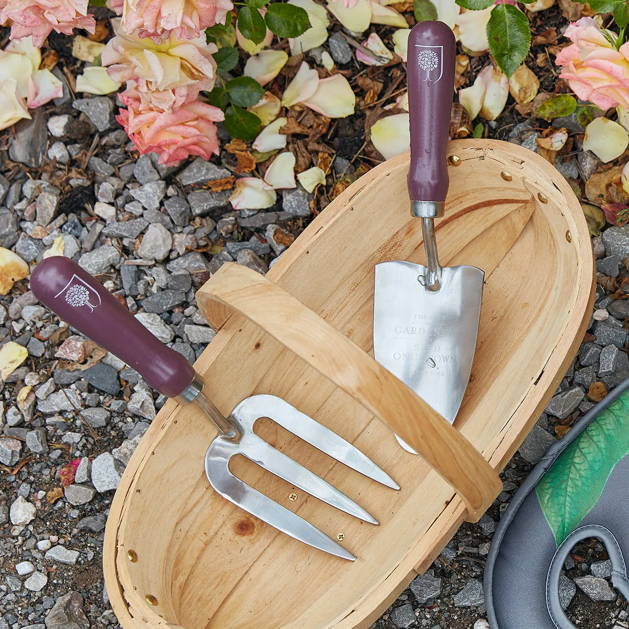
Which object, the gray stone located at (x=29, y=140) or the stainless steel trowel blade, has more distance to the camera? Tell me briefly.
Answer: The gray stone is more distant.
will need to grip the gray stone located at (x=29, y=140), how wide is it
Tell me briefly.
Answer: The gray stone located at (x=29, y=140): about 31 mm.
How much jaw opening does the garden trowel require? Tell me briefly.
Answer: About 73 mm across.
